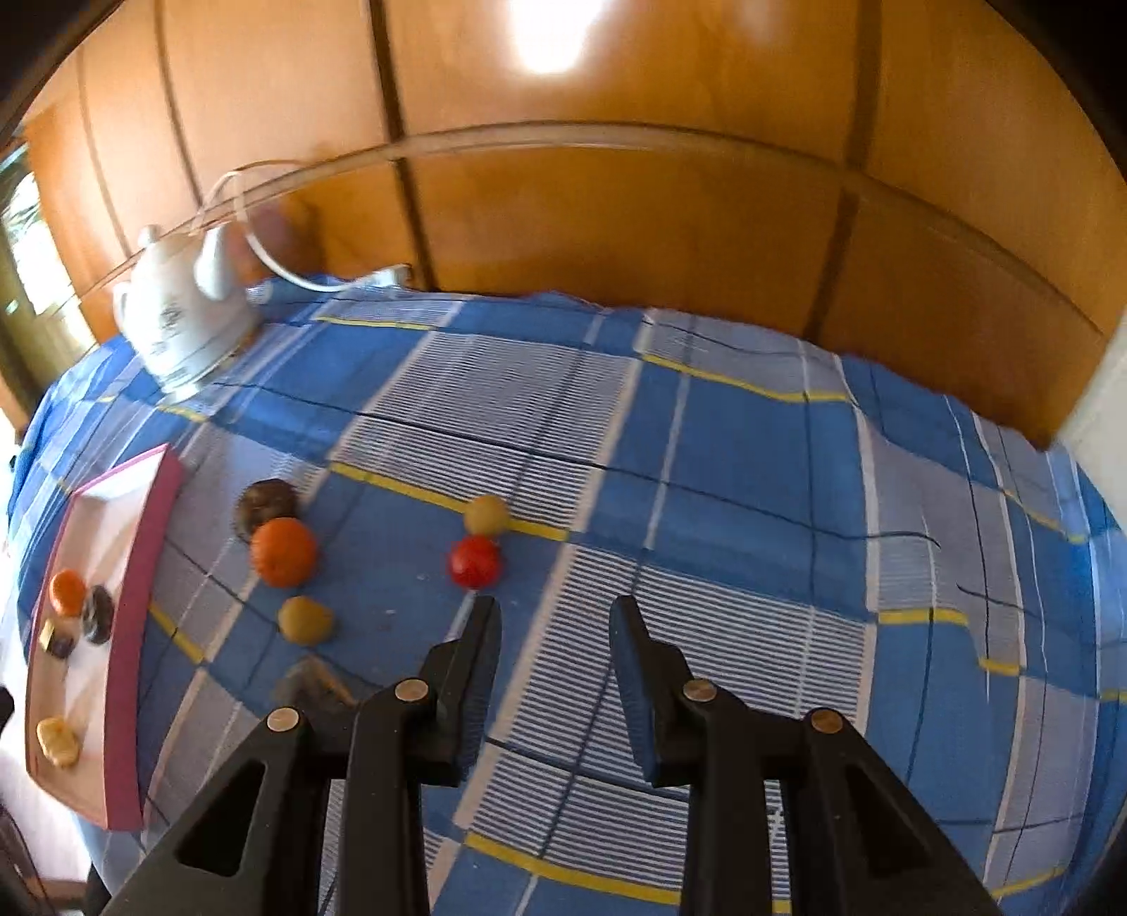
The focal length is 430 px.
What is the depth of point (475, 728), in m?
0.079
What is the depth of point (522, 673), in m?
0.184
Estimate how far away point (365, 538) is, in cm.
23.1
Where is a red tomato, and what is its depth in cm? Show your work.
Position in the image: (475, 558)
Opposite edges: (448, 562), (501, 562)
Size in the image = 501 − 448 = 53 px
True size ≈ 2.6 cm
Distance from the camera = focal length × true size / size in the image = 430 × 2.6 / 53 = 21.1 cm
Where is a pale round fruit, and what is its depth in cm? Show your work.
Position in the image: (487, 513)
Opposite edges: (464, 515), (509, 515)
Size in the image = 509 − 464 = 45 px
True size ≈ 2.3 cm
Distance from the camera = focal length × true size / size in the image = 430 × 2.3 / 45 = 22.0 cm
